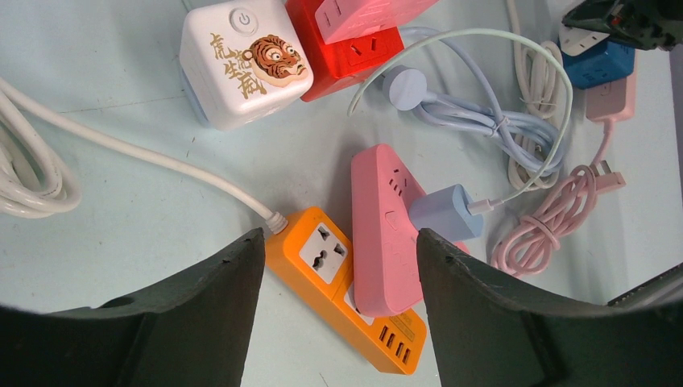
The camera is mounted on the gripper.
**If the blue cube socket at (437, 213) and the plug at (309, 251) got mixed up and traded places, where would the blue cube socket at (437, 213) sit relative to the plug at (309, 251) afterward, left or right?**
left

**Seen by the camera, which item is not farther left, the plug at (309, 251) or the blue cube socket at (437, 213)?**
the blue cube socket

